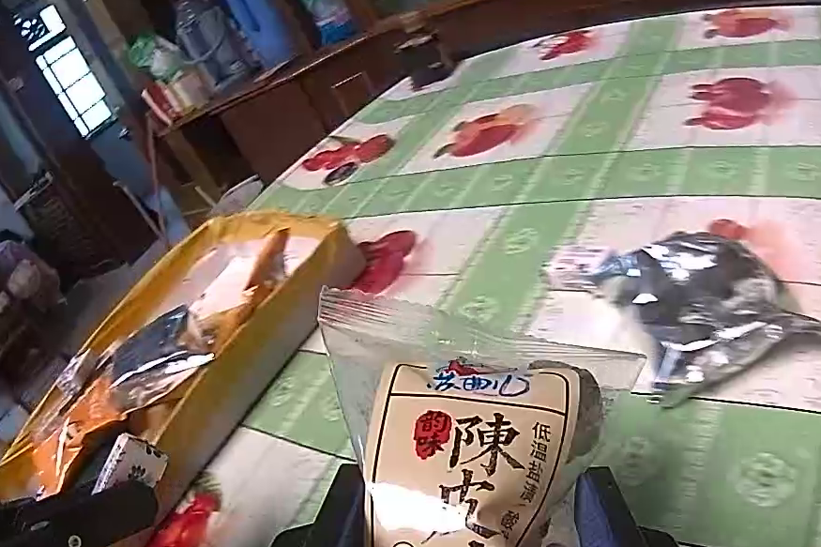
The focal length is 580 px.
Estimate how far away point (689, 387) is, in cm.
19.8
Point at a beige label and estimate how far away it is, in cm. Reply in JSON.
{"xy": [463, 457], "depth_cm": 10.9}
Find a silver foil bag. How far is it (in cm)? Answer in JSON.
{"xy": [708, 305], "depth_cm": 20.2}
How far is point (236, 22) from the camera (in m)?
1.52
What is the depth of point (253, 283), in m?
0.33
